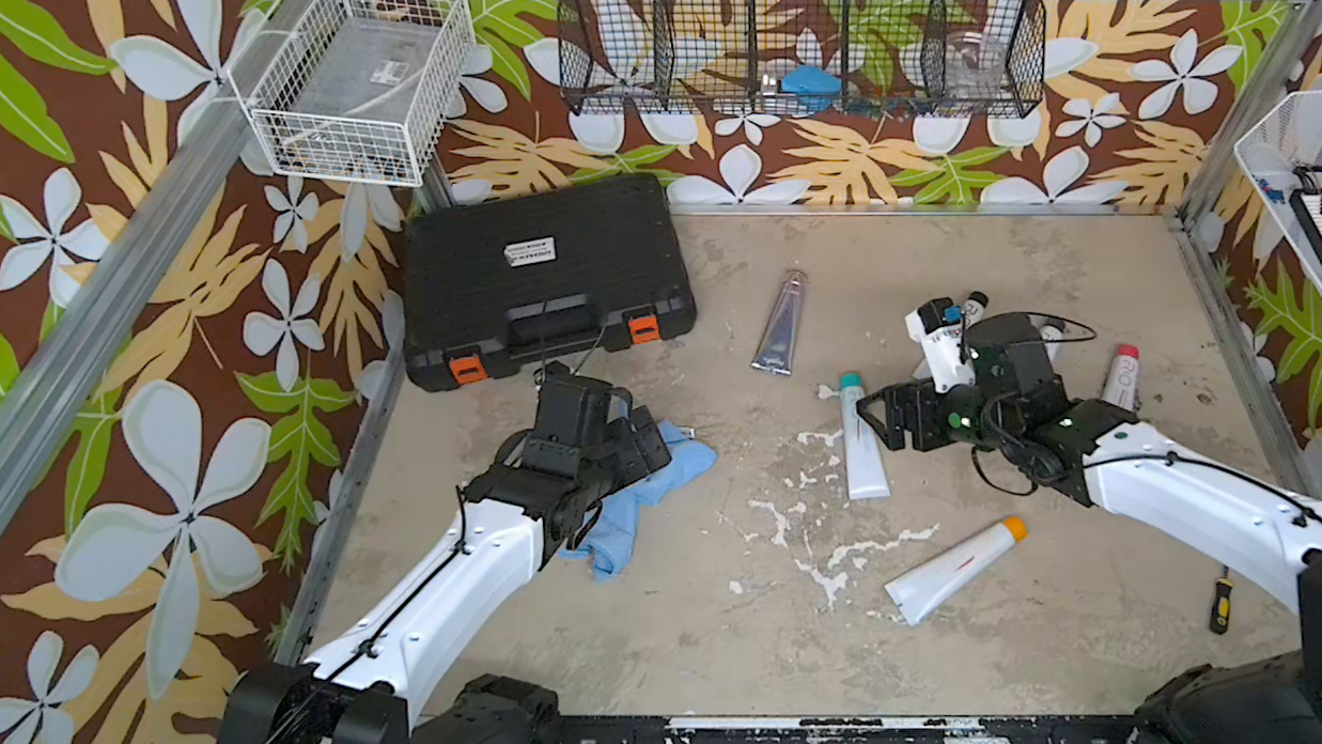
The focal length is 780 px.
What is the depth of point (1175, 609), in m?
0.857
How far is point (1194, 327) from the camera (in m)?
1.118
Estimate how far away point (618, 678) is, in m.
0.812
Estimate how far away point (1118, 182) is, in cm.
124.9
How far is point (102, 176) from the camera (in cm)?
63.3
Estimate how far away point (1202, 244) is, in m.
1.248
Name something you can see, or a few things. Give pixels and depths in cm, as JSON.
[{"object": "silver purple toothpaste tube", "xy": [774, 355], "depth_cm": 105.7}, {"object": "blue object in basket", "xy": [817, 87], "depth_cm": 96.0}, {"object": "black wire basket", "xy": [730, 27], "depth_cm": 100.4}, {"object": "white tube orange cap", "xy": [917, 588], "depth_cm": 85.7}, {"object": "black tool case orange latches", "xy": [523, 277], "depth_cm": 104.4}]
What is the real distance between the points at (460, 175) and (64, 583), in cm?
74.6
